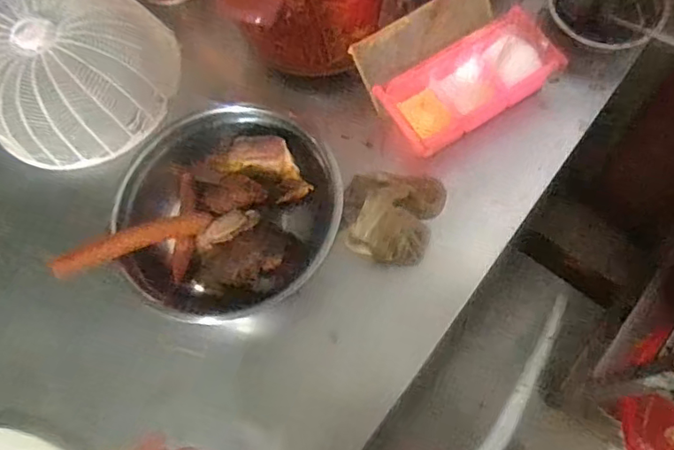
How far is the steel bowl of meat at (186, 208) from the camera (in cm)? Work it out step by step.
Endpoints: (295, 121), (149, 302)
Actual span ≈ 25.3 cm
Span in the image = √((295 - 149)² + (302 - 121)²) = 233 px
Focal length ≈ 570 px
Distance from the camera = focal length · actual span / span in the image = 570 · 25.3 / 233 = 61.9 cm
